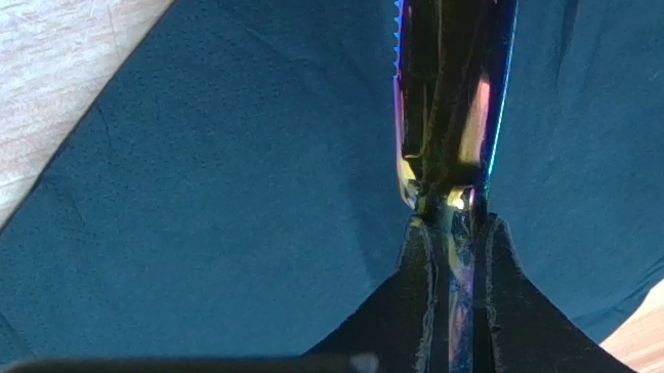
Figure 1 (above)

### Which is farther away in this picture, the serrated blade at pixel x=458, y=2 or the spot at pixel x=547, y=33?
the spot at pixel x=547, y=33

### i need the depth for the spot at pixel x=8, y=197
about 7.0 inches

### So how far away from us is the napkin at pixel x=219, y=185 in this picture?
about 7.2 inches

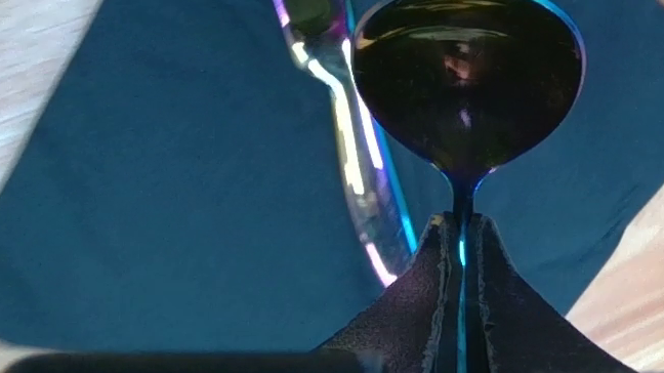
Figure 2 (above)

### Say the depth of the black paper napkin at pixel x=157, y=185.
about 8.4 inches

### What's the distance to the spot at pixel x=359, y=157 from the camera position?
about 8.5 inches

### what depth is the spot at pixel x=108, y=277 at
about 8.9 inches

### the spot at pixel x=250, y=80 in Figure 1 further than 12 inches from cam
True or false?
false

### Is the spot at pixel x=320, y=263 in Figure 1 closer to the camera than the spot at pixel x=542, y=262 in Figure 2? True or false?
true

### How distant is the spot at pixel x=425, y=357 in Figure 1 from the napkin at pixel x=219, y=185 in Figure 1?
about 4.6 inches

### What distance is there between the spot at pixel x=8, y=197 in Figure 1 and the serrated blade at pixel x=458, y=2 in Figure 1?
about 4.8 inches

